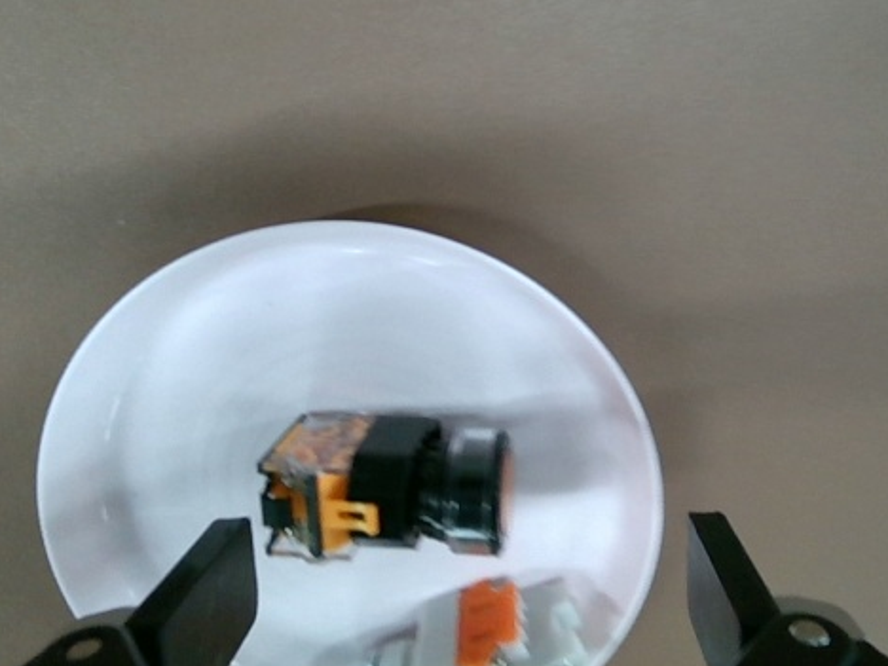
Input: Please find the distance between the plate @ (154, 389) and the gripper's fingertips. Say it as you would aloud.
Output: five inches
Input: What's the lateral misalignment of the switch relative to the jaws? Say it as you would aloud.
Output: left one inch
